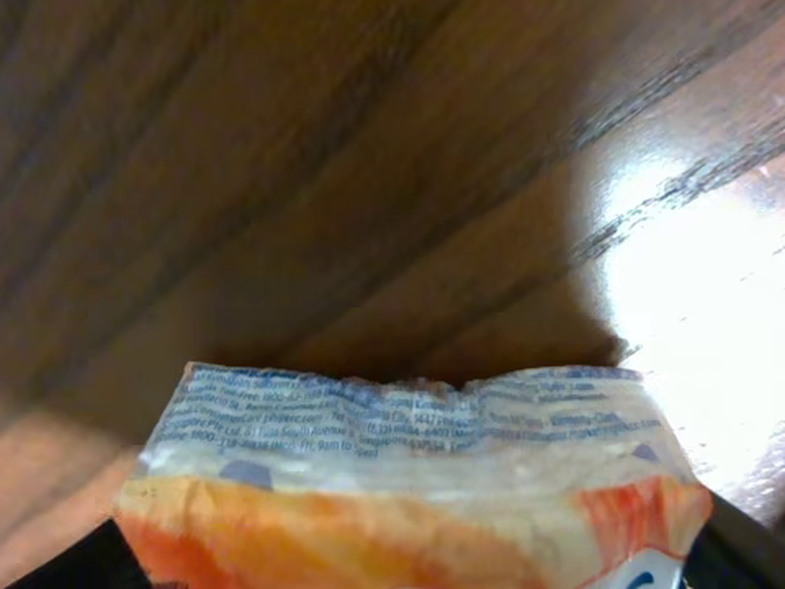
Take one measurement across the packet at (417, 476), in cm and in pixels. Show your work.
Real size ~ 6.7 cm
Endpoints: (139, 476), (694, 476)
Apparent size = 694 - 139 = 555 px
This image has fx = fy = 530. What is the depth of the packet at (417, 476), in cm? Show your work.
Depth = focal length * real size / apparent size = 530 * 6.7 / 555 = 6.4 cm
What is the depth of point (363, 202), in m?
0.07
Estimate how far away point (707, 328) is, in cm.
7.7
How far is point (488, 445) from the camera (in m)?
0.07
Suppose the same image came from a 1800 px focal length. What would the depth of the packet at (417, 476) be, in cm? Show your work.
Depth = focal length * real size / apparent size = 1800 * 6.7 / 555 = 21.7 cm
